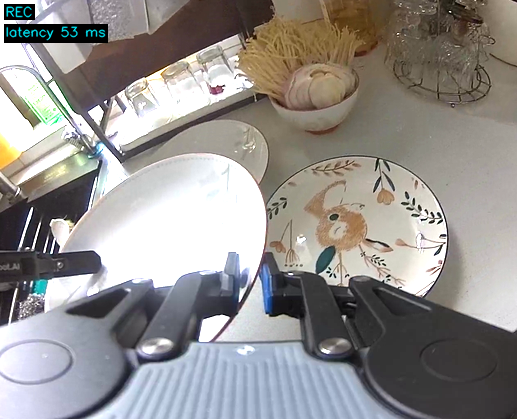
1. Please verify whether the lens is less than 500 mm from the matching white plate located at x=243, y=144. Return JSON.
{"answer": true}
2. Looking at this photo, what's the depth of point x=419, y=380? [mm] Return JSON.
{"answer_mm": 44}
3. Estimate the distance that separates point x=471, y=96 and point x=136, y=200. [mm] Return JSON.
{"answer_mm": 457}
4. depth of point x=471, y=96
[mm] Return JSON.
{"answer_mm": 345}
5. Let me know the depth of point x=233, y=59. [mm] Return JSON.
{"answer_mm": 468}
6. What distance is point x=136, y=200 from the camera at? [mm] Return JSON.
{"answer_mm": 213}
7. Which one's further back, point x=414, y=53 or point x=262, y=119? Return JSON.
{"answer": "point x=262, y=119"}
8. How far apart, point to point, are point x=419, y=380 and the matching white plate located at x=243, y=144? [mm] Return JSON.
{"answer_mm": 380}
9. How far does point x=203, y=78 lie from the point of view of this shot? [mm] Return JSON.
{"answer_mm": 479}
